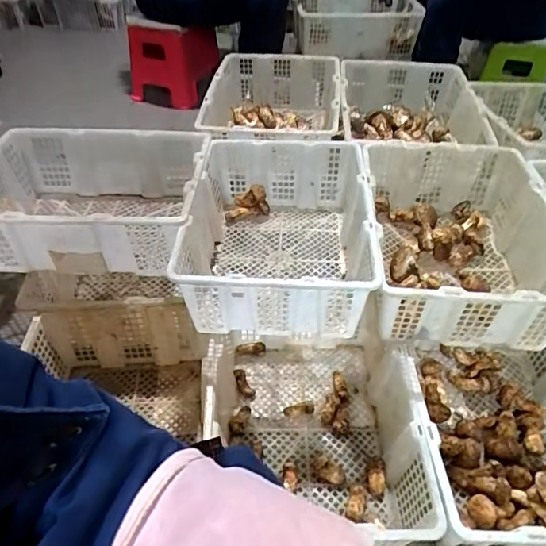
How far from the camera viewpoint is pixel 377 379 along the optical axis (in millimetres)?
971

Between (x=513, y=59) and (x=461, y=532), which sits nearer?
(x=461, y=532)

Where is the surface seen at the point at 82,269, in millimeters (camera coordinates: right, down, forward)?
(-399, -7, 979)

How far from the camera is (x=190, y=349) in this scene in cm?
102.9

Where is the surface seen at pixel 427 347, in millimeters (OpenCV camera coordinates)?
(353, 170, 1071)

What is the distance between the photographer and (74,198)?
1200 millimetres

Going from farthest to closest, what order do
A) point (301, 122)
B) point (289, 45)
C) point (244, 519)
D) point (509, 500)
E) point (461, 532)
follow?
point (289, 45), point (301, 122), point (509, 500), point (461, 532), point (244, 519)

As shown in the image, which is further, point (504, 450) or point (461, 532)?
point (504, 450)

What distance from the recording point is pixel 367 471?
854 millimetres

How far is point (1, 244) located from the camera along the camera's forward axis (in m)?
0.942

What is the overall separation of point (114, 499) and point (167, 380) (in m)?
0.764

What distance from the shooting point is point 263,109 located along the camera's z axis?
144.4 centimetres

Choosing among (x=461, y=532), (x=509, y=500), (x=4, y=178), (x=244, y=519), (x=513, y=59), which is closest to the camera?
(x=244, y=519)

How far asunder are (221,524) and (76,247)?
31.27 inches

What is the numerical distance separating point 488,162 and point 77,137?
3.241ft

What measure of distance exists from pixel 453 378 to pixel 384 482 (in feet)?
0.944

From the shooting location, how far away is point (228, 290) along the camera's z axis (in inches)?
31.11

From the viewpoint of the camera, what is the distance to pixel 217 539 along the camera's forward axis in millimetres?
254

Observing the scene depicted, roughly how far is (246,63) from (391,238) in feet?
2.457

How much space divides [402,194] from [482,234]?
20.8cm

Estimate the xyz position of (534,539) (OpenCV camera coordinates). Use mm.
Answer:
(367, 373, 657)

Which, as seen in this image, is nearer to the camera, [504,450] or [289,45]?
[504,450]

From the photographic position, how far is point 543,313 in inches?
30.52
